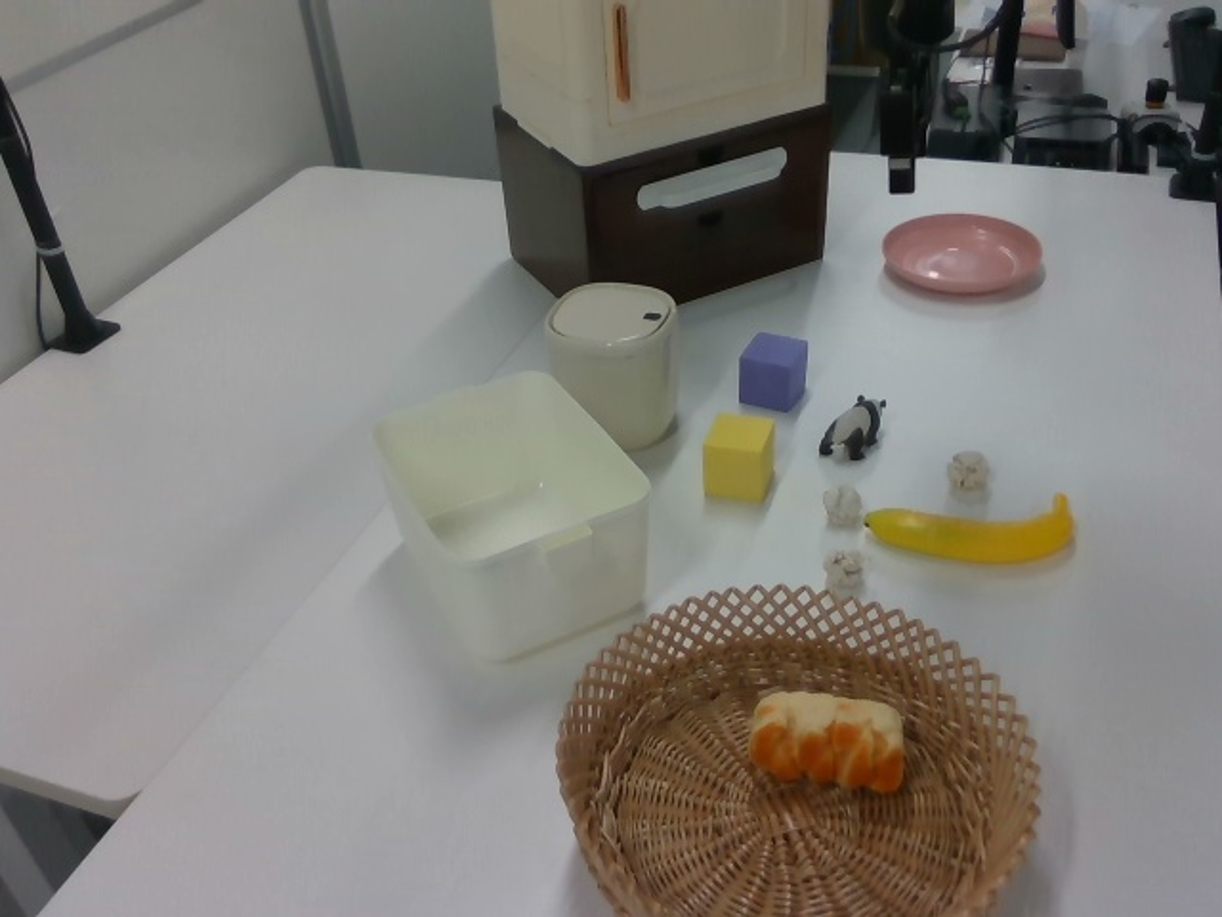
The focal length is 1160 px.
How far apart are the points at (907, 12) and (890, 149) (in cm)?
10.6
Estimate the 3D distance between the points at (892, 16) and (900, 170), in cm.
12.6
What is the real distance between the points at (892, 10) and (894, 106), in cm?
7.2
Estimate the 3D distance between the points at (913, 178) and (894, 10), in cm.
14.1
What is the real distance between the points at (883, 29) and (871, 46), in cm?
2.0
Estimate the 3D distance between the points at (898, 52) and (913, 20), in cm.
2.7
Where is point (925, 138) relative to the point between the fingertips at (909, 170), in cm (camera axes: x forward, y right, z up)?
1.3, 1.7, 3.2
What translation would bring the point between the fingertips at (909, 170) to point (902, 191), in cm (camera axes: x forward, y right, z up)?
-3.0, -1.4, -2.5
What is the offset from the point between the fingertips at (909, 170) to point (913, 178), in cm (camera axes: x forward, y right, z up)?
-4.1, -0.7, -1.6
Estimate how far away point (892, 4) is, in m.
0.913
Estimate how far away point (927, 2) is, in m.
0.907
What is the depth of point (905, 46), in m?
0.928
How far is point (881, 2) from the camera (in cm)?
91.6
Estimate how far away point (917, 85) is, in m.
0.955
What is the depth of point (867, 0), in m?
0.926
